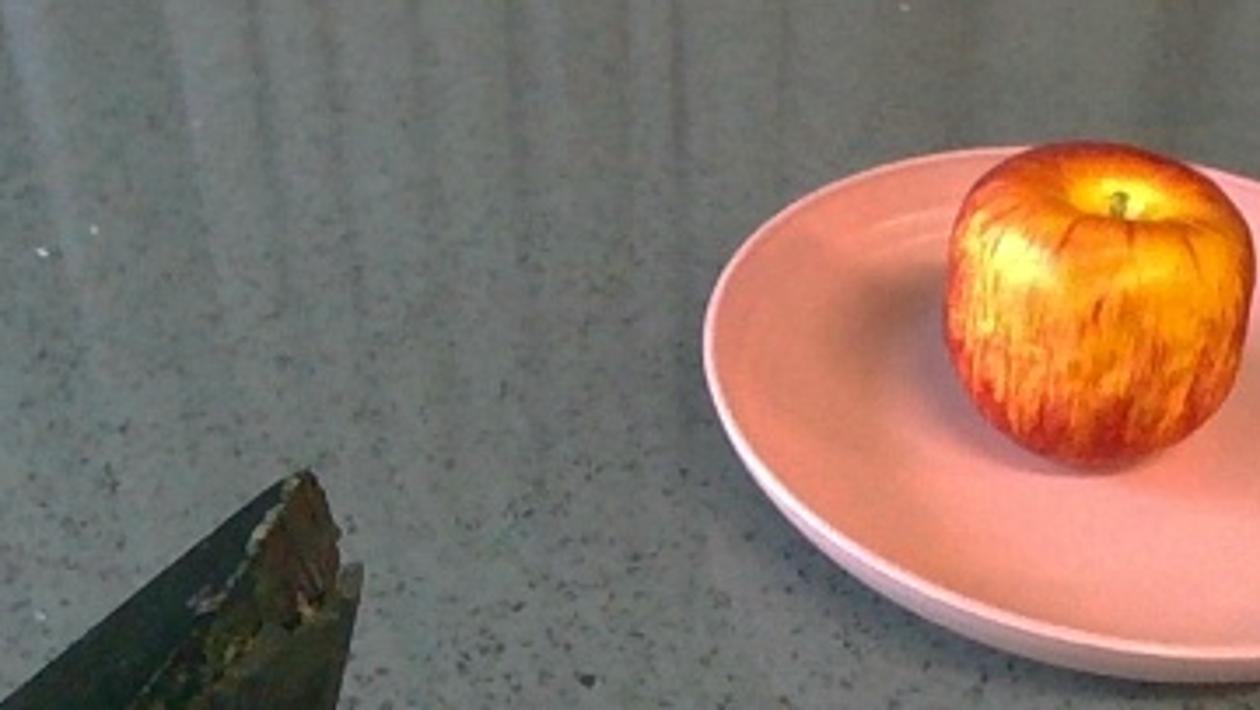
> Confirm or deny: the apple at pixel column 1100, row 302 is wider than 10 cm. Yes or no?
no
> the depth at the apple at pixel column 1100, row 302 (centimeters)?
29 cm
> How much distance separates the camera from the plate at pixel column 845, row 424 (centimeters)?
34 cm
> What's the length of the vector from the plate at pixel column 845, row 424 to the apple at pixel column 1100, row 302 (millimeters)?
74 mm
